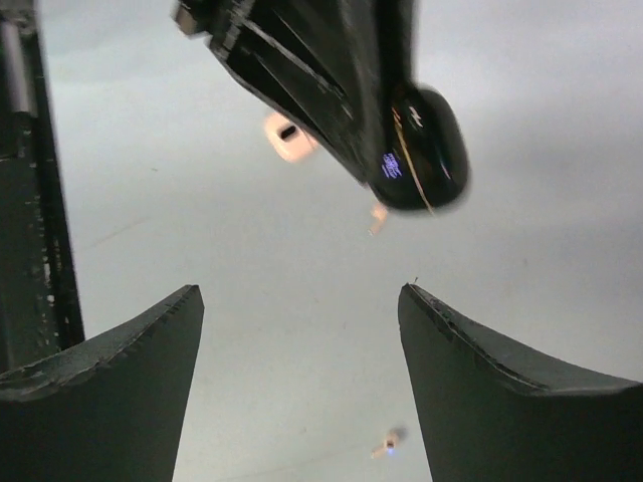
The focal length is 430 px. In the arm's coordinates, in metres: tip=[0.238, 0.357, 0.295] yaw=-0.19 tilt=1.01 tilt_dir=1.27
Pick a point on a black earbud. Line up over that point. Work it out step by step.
Black earbud: at (421, 171)
Going straight down, the gripper lands at: (255, 292)
Error right in the picture ≈ 0.050 m
Error up in the picture ≈ 0.047 m
Picture right, in the arm's axes = (cos(yaw), sin(yaw)) = (cos(-0.19), sin(-0.19)) = (0.982, -0.189)
Picture up, in the arm's axes = (-sin(yaw), cos(yaw)) = (0.189, 0.982)
Move = error right × picture right + error up × picture up = 0.050 × (0.982, -0.189) + 0.047 × (0.189, 0.982) = (0.058, 0.037) m
Goal = tip + move = (0.238, 0.357) + (0.058, 0.037) = (0.296, 0.394) m
Distance to move = √(0.058² + 0.037²) = 0.069 m
Lined up to begin with (within 0.02 m)? 0.069 ≥ 0.02, so no
